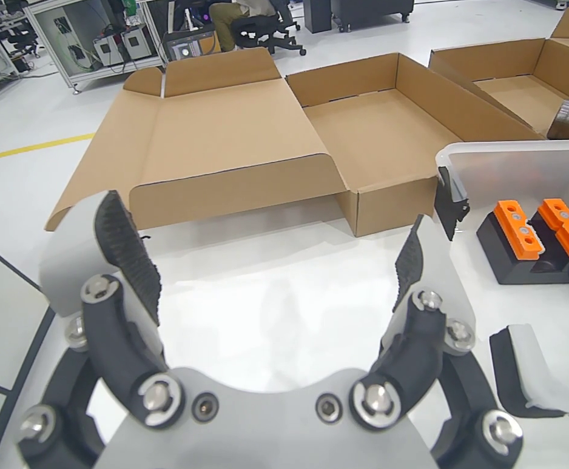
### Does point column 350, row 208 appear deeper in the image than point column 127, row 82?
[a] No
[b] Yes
a

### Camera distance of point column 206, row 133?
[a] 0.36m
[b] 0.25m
a

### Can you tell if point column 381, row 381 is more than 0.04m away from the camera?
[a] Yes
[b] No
a

